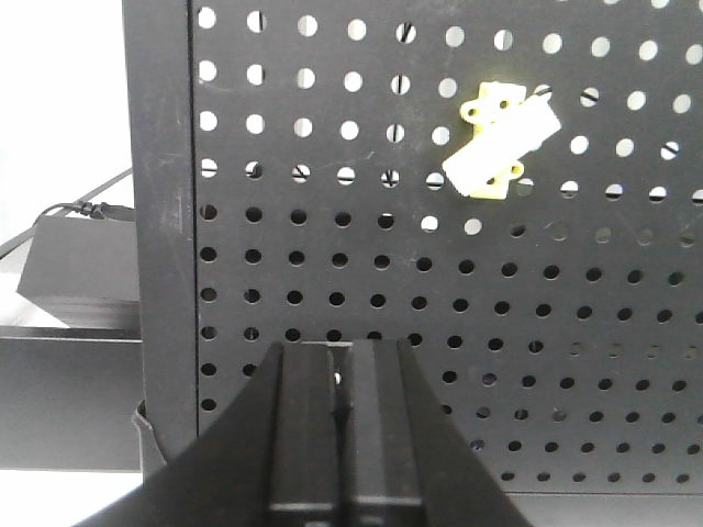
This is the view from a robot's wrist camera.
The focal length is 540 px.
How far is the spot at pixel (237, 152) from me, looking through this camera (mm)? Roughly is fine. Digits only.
179
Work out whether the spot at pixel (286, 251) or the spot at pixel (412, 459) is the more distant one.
spot at pixel (286, 251)
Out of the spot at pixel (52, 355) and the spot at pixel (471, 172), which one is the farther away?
spot at pixel (52, 355)
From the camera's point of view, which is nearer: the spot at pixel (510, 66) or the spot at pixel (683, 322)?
spot at pixel (510, 66)
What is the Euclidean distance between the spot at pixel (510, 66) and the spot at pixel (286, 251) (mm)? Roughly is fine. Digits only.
96
